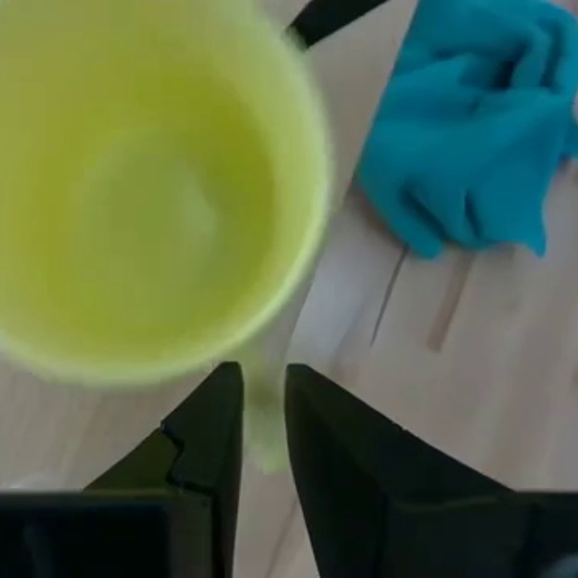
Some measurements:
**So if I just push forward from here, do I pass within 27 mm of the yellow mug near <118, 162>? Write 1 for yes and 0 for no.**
0

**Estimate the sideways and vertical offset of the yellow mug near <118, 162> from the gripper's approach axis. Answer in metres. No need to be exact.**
0.04 m left and 0.04 m up

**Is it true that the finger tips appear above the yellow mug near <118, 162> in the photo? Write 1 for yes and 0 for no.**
0

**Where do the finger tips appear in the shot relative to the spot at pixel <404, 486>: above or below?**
above

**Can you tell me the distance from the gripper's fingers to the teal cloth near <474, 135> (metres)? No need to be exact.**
approx. 0.24 m

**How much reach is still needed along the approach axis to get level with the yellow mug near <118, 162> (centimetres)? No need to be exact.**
approx. 7 cm

